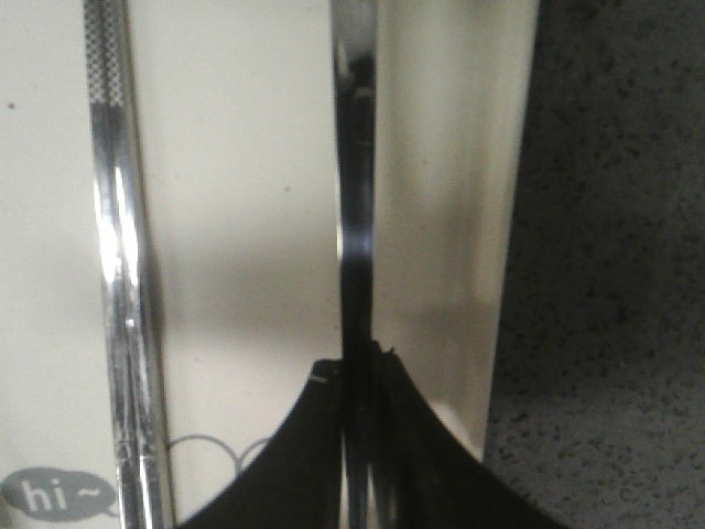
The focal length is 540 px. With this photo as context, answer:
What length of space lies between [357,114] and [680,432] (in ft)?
0.417

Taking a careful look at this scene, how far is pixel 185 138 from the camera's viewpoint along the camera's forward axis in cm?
12.6

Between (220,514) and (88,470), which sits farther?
(88,470)

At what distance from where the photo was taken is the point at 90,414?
0.146 meters

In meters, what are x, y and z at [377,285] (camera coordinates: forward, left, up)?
(0.135, -0.007, -0.009)

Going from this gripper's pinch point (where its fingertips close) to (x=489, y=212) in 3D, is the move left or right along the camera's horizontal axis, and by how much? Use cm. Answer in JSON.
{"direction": "right", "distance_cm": 3.1}

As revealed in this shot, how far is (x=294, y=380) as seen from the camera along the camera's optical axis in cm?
14.3

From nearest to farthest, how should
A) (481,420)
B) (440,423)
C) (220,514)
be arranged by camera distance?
(220,514), (440,423), (481,420)

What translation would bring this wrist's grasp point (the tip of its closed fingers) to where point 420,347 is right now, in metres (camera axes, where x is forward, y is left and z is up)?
(0.024, -0.015, 0.007)

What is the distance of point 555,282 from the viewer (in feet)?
0.448

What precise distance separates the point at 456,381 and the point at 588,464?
0.149 ft

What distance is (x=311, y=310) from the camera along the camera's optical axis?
0.138 metres

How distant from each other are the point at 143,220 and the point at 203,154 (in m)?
0.022

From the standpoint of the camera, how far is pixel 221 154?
127 mm

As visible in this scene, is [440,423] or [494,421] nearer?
[440,423]

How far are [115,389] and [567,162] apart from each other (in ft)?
0.419

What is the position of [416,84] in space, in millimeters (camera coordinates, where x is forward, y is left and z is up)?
(122, -15, 38)

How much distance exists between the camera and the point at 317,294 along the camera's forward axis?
13.7 centimetres

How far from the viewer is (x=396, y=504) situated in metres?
0.064

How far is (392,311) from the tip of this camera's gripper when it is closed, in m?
0.028

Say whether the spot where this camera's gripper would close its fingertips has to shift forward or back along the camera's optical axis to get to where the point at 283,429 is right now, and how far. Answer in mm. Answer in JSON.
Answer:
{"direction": "back", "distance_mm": 32}

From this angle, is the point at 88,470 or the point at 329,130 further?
the point at 88,470

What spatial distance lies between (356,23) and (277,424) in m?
0.105

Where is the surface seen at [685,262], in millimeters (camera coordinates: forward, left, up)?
(135, -83, -3)

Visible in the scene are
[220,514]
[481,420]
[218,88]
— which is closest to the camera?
[220,514]

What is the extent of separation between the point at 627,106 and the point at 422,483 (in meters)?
0.100

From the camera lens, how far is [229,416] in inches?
5.75
